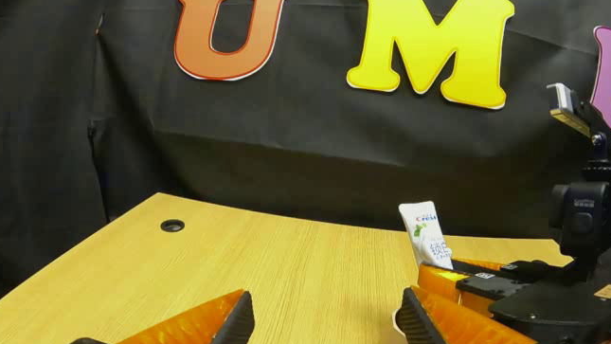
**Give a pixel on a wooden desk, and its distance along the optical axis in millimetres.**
(260, 279), 434 millimeters

